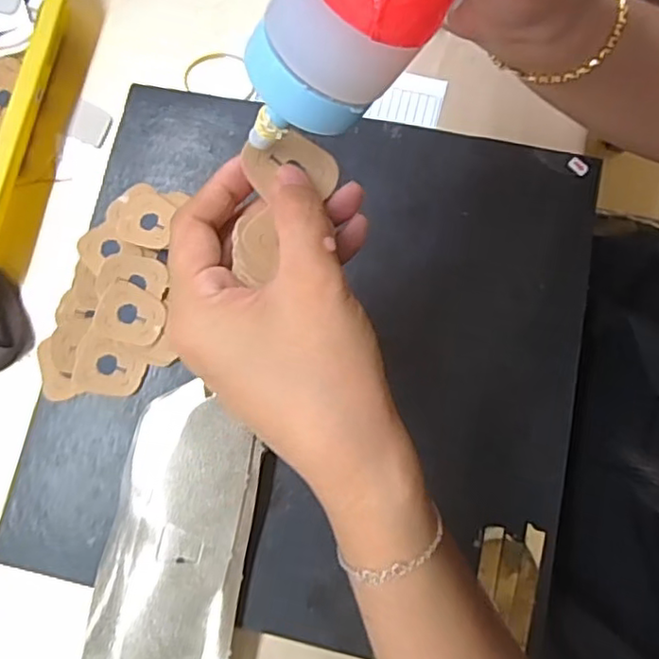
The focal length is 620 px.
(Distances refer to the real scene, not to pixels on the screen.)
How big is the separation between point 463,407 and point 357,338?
17.8cm

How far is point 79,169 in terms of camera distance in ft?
1.323

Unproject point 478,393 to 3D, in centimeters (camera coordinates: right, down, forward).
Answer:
(8.6, 3.5, 37.0)

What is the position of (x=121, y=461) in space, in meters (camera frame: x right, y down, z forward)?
(-0.120, 0.074, 0.363)

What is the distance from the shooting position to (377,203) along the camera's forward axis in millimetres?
380

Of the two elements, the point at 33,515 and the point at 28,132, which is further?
the point at 28,132

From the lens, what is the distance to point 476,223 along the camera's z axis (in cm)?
38.0

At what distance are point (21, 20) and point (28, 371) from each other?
0.237 metres

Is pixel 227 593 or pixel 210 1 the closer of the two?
pixel 227 593

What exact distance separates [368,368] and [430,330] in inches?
6.87

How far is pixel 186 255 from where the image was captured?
8.49 inches

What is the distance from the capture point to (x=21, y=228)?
39.9 cm

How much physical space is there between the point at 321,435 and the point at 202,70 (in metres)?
0.308

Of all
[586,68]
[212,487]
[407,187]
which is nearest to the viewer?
[586,68]

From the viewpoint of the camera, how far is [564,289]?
37.3 cm

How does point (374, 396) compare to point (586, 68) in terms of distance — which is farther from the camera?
point (586, 68)

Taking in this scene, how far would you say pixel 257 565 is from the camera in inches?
14.16

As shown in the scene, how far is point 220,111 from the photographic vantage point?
0.386 meters

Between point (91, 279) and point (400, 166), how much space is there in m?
0.200

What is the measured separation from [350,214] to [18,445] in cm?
26.4

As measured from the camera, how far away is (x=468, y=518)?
1.183 feet

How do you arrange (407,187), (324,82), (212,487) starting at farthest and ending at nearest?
(407,187) > (212,487) > (324,82)

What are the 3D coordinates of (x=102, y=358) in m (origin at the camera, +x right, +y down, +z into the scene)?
(-0.133, 0.015, 0.363)
